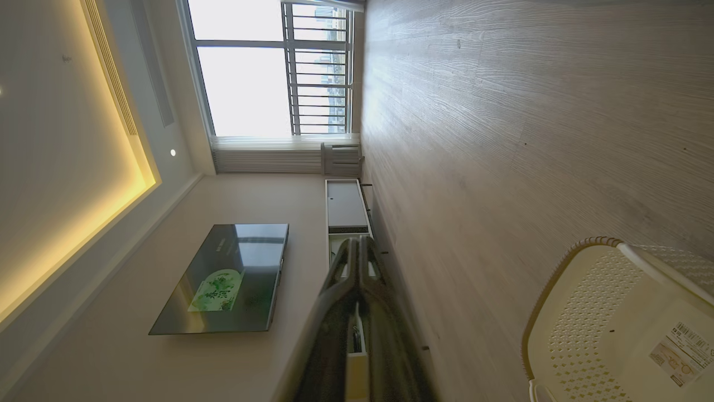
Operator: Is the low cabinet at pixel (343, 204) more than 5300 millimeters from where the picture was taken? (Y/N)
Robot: N
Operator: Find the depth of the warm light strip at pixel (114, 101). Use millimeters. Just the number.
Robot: 2809
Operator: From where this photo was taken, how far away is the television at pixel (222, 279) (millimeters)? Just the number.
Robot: 2111
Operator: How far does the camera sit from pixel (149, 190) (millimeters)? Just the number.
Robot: 2990
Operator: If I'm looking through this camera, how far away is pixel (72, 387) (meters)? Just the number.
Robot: 1.519
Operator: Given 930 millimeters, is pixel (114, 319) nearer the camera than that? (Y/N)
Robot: N
